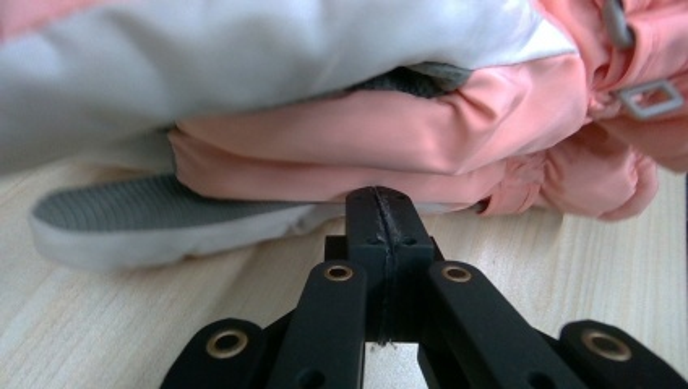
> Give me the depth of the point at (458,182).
about 0.10 m
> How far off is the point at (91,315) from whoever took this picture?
about 0.11 m
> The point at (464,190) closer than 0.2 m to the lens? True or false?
true
